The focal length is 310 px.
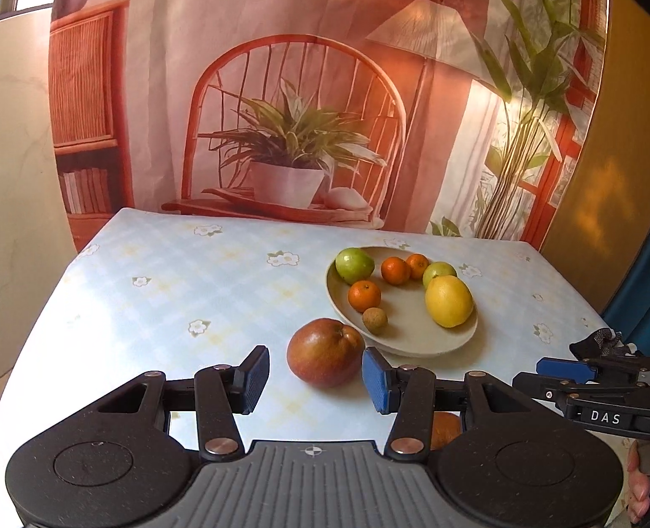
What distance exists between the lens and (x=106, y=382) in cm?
22.8

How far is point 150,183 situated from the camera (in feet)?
1.801

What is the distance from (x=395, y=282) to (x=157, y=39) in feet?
1.847

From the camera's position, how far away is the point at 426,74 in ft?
1.595

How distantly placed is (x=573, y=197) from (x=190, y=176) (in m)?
0.936

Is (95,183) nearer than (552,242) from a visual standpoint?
Yes

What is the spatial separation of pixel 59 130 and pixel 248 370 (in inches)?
27.06

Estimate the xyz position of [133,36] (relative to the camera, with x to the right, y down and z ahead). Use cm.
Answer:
(-32.8, -40.8, 36.7)

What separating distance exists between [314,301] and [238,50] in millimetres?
430

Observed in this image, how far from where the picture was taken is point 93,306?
0.298 metres

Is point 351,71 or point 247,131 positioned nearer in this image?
point 351,71

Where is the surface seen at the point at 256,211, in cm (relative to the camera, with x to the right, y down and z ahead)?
(-13.7, -10.5, 62.2)

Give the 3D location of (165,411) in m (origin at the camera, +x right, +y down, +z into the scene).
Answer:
(-0.046, 0.043, 0.077)

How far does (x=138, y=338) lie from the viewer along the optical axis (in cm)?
28.0

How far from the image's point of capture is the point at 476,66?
47.4 centimetres

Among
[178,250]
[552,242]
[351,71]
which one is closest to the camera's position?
[178,250]

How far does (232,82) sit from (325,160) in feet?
0.741

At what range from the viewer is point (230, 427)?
65 mm

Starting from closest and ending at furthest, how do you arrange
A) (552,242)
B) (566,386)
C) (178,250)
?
1. (566,386)
2. (178,250)
3. (552,242)

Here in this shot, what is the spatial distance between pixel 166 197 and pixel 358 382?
0.522 metres

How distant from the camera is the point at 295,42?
435 mm

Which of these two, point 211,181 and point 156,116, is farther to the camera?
point 211,181

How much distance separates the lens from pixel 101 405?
0.211ft
